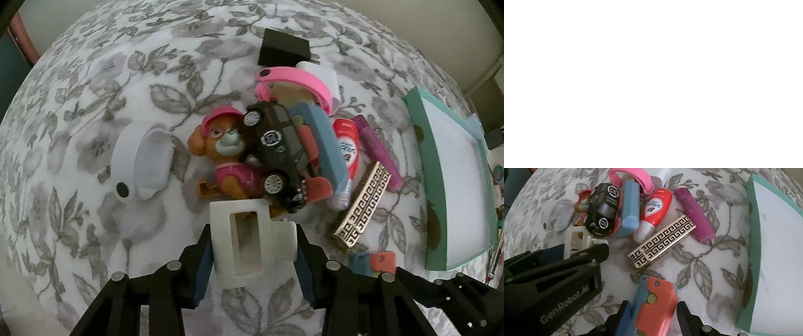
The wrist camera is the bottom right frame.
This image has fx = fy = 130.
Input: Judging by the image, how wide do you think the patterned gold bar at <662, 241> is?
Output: approximately 2.1 cm
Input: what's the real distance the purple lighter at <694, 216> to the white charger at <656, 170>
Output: approximately 8.3 cm
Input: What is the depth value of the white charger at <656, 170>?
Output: approximately 13.8 cm
